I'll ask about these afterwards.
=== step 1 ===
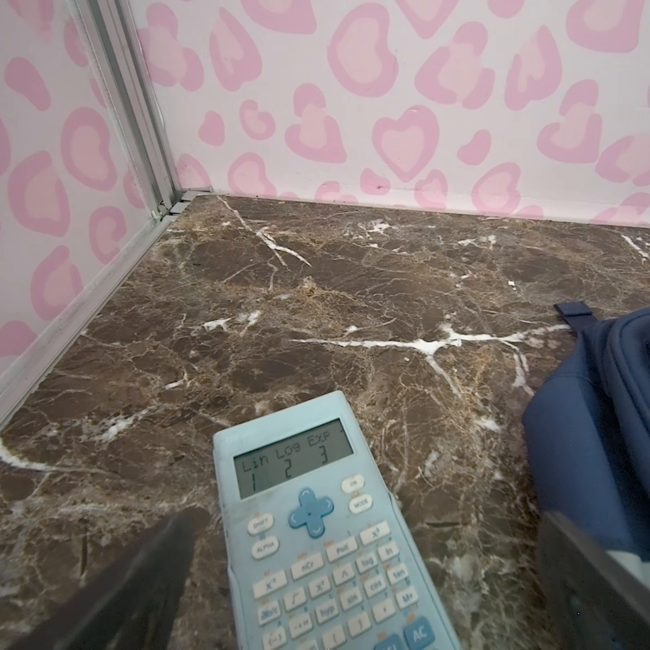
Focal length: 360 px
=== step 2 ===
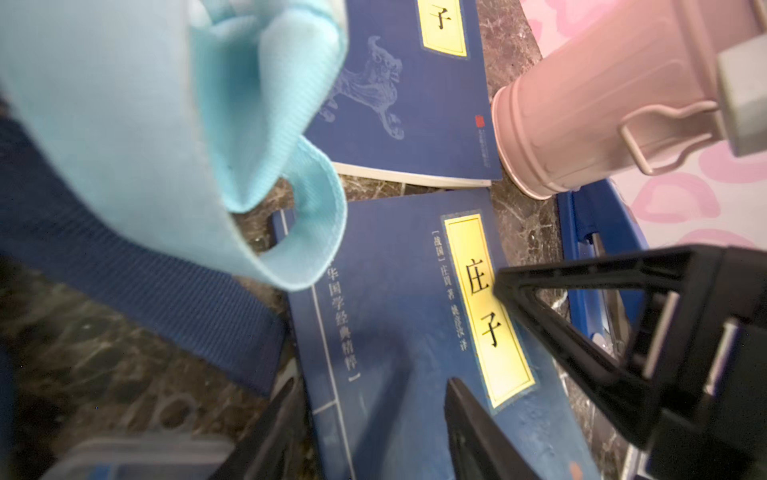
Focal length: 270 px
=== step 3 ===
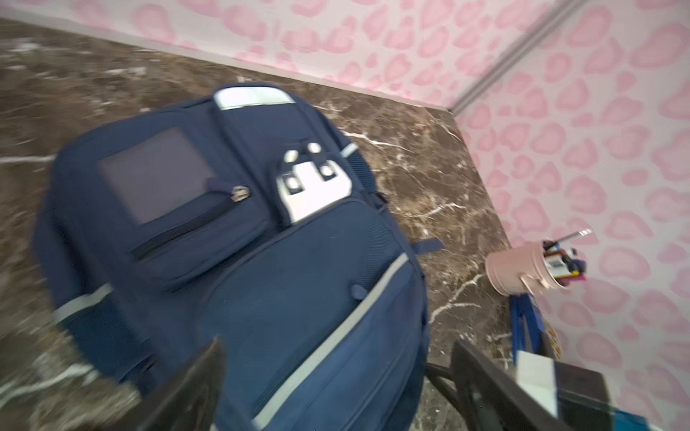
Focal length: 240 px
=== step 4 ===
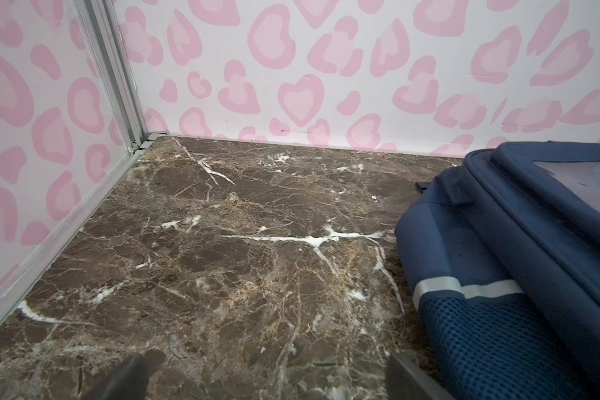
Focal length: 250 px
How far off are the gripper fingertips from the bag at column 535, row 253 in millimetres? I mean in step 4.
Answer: Something like 192mm.
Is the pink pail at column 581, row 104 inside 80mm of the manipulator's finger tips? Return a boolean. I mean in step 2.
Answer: False
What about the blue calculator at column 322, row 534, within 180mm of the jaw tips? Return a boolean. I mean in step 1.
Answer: True
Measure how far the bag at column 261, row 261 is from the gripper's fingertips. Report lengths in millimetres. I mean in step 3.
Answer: Roughly 154mm.
